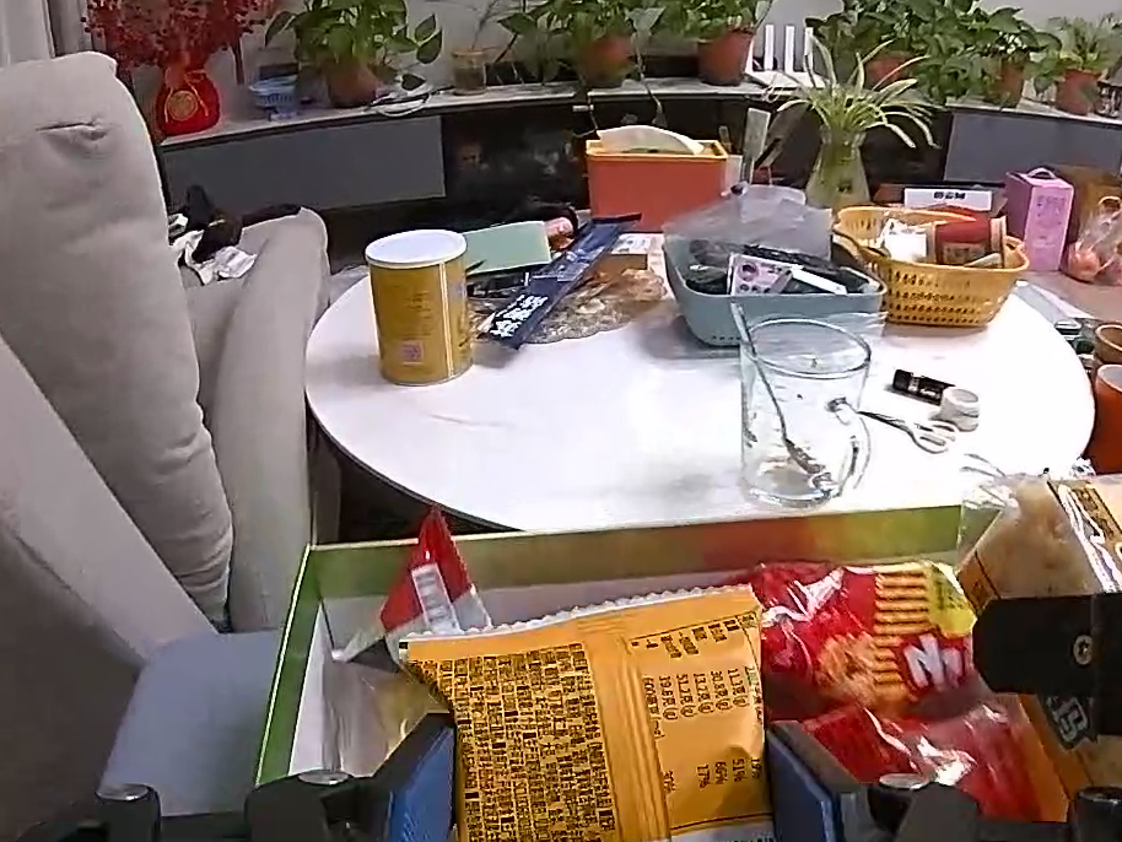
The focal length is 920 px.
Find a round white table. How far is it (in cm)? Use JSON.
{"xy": [607, 427], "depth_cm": 71.5}
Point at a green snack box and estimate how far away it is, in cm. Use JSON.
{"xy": [287, 673], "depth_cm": 27.6}
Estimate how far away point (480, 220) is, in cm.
211.8
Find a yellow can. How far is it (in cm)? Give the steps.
Pixel: (419, 305)
Edge pixels: (413, 231), (427, 385)
Size in the image = √((427 - 413)² + (385 - 231)²) = 155 px
Physical size ≈ 13.4 cm
Distance from the camera = focal length × physical size / size in the image = 920 × 13.4 / 155 = 79.5 cm
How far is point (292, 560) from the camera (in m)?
0.64
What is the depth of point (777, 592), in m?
0.28
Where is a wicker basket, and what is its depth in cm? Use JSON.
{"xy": [932, 274], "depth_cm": 82.2}
